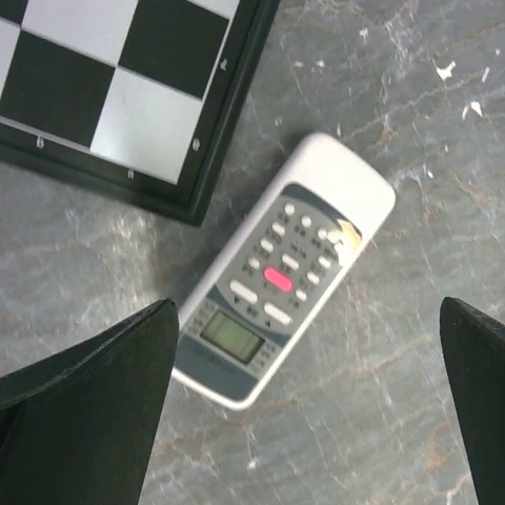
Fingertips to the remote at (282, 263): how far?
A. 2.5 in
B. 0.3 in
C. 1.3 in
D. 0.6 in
A.
